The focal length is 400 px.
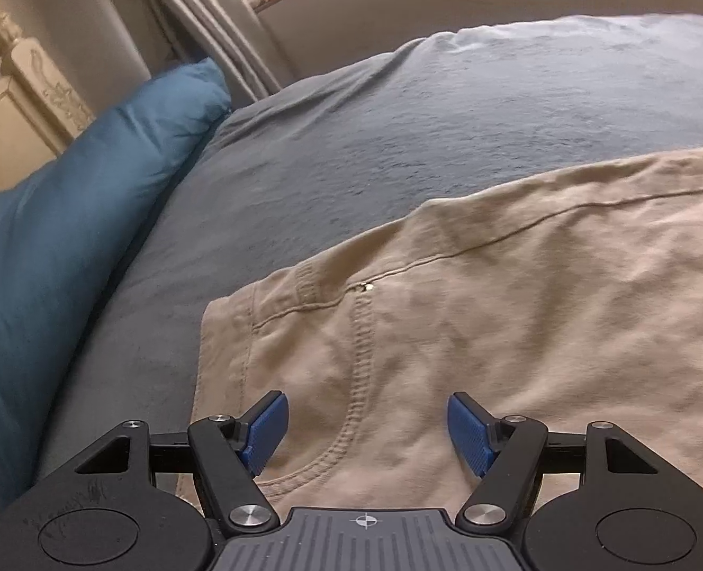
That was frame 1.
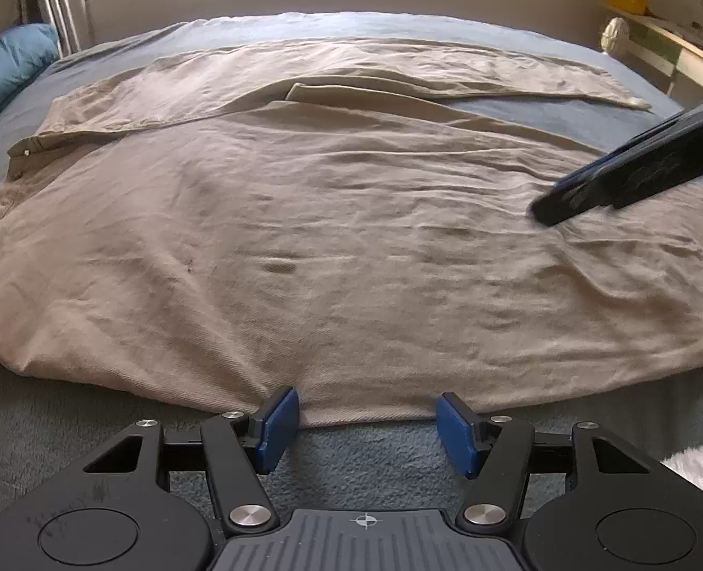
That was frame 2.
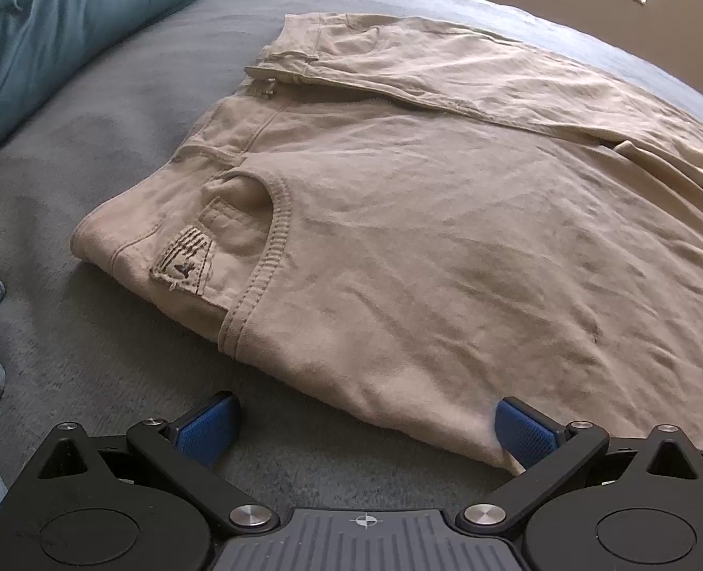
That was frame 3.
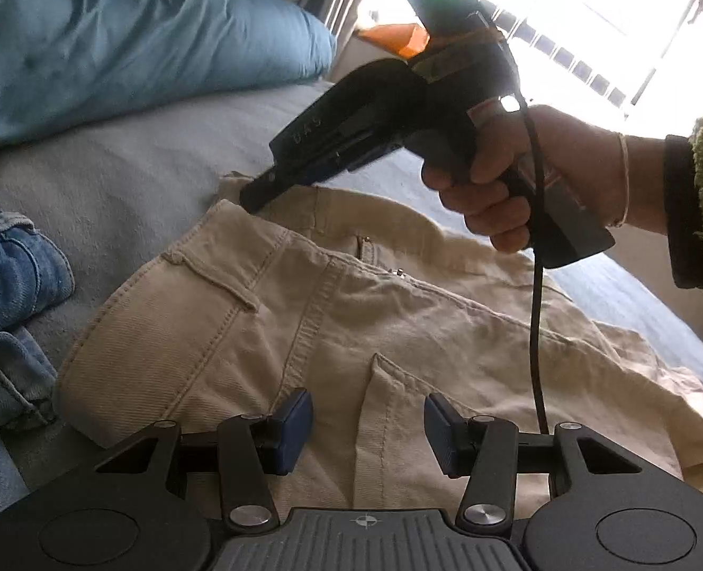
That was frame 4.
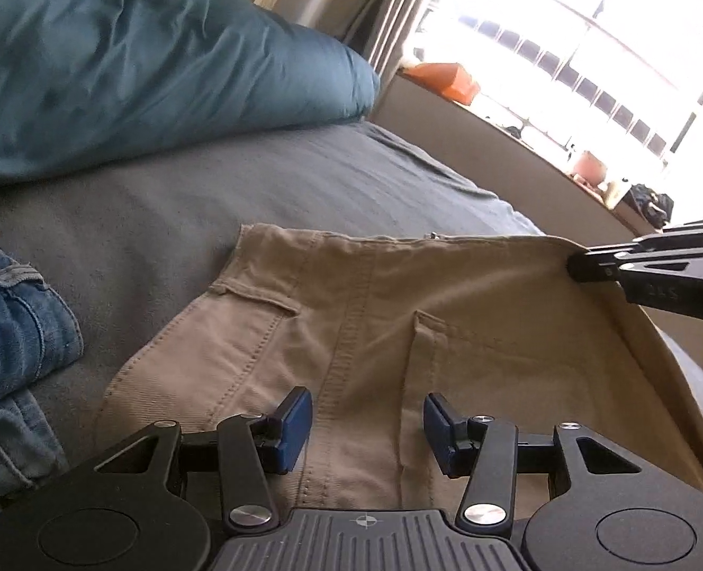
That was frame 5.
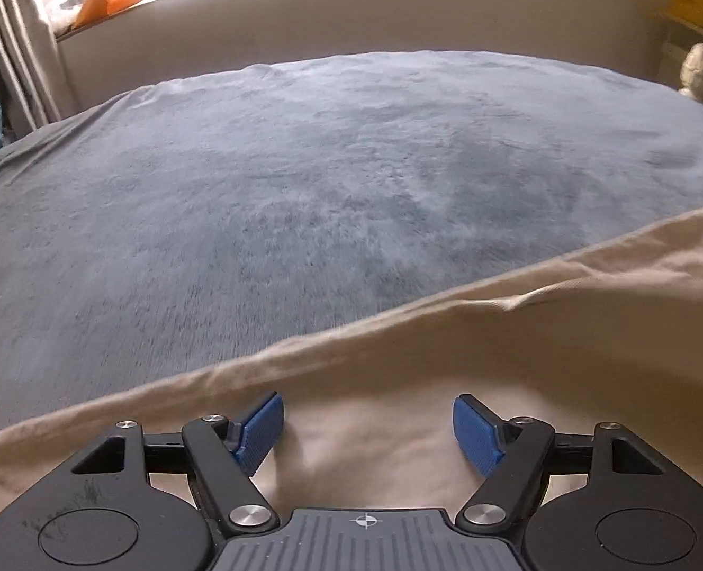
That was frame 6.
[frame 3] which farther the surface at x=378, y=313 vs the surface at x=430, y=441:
The surface at x=378, y=313
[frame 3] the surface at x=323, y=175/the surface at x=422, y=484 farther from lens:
The surface at x=323, y=175
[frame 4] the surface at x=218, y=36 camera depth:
33.1 cm
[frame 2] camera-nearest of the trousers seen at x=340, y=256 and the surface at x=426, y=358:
The surface at x=426, y=358
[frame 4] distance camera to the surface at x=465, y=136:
18.1 cm
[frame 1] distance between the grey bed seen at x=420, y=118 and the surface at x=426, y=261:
17.0 cm
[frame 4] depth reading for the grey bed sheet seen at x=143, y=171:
23.2 cm
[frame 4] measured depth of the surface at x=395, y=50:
131.3 cm
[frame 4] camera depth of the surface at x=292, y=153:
19.7 cm
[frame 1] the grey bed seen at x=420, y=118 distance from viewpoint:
30.6 cm
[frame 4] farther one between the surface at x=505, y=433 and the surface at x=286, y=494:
The surface at x=286, y=494
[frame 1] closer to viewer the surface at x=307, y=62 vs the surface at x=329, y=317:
The surface at x=329, y=317
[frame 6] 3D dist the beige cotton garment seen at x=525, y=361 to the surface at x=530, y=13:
125.4 cm
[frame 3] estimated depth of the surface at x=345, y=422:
13.1 cm
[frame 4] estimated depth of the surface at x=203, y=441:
8.8 cm
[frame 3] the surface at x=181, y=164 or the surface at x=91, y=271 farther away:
The surface at x=181, y=164
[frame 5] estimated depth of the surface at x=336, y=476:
12.0 cm
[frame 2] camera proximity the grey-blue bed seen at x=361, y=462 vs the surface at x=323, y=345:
The grey-blue bed seen at x=361, y=462
